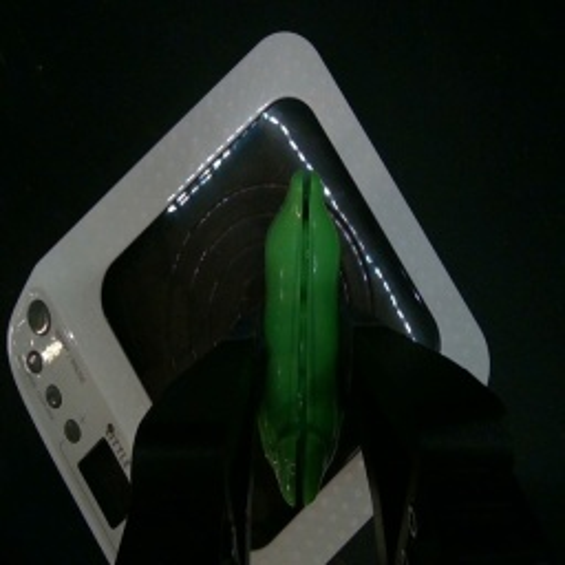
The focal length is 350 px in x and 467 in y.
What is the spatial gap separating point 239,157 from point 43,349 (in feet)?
0.366

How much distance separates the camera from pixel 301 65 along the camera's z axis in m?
0.160

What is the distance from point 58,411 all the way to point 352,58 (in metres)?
0.190

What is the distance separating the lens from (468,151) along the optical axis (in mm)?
172

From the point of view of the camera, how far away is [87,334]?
0.155m

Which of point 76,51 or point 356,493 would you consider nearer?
point 356,493

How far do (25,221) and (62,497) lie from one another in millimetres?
106

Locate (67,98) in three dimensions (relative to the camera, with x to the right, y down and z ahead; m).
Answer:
(-0.113, -0.071, 0.179)

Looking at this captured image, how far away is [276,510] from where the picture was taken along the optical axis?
5.97 inches

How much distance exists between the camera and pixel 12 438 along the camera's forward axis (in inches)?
6.69

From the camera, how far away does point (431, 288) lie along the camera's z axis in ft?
0.512

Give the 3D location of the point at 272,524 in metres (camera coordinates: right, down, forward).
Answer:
(-0.005, 0.080, 0.151)

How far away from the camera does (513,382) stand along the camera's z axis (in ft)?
0.548

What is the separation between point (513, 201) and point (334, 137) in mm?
94

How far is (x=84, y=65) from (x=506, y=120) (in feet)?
0.713

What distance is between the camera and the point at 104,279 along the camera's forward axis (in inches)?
6.20

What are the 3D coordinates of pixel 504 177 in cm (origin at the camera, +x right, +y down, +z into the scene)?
(11.0, -3.9, 17.1)

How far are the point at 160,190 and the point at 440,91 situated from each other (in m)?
0.142

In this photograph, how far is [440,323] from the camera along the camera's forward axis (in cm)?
15.6

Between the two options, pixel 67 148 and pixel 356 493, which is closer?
pixel 356 493
